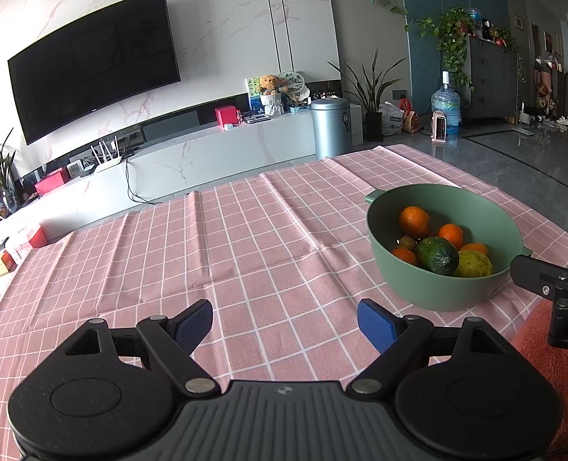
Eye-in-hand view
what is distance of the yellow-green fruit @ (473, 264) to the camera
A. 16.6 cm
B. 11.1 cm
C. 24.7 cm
C
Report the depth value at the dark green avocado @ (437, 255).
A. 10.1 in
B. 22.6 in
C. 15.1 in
A
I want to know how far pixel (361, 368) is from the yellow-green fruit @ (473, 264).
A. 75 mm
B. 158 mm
B
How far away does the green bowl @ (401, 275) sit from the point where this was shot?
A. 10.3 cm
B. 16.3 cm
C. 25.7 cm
C
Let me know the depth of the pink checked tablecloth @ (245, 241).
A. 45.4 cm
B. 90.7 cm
A
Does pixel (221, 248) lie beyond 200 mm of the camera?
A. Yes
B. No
A
